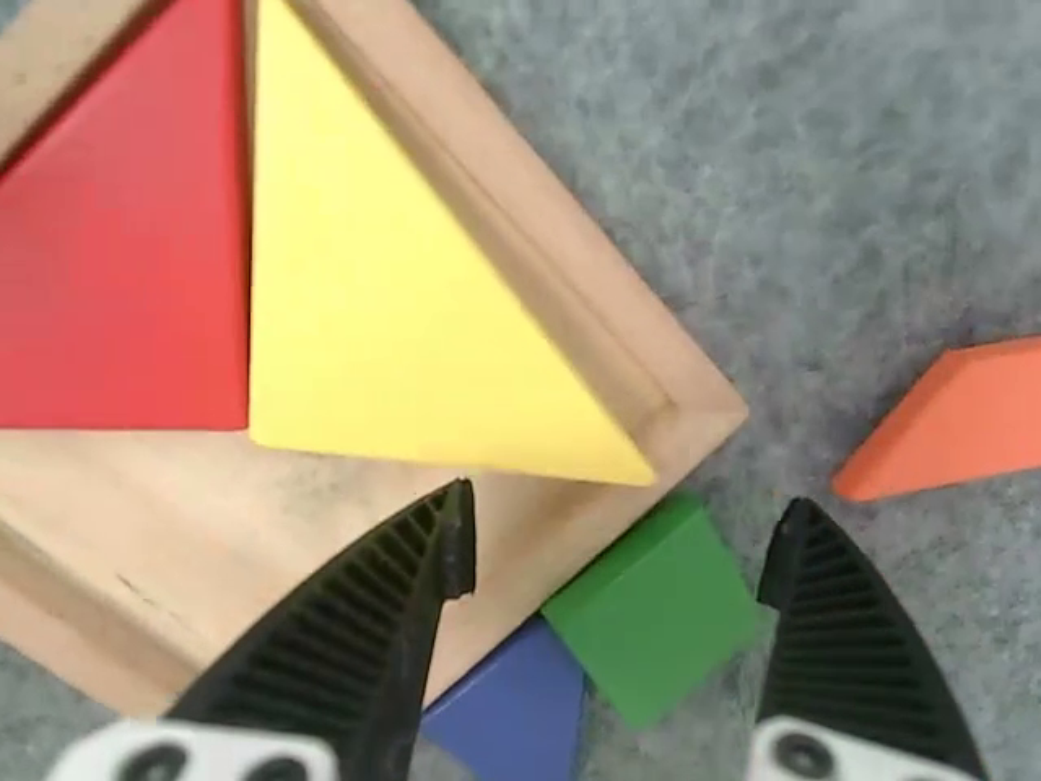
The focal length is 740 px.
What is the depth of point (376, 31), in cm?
11.5
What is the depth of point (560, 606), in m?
0.14
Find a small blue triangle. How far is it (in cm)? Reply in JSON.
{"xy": [508, 719], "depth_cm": 15.7}
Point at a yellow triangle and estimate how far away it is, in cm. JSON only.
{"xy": [396, 349], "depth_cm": 12.8}
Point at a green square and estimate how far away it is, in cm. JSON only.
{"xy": [659, 610], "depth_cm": 14.7}
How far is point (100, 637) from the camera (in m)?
0.14
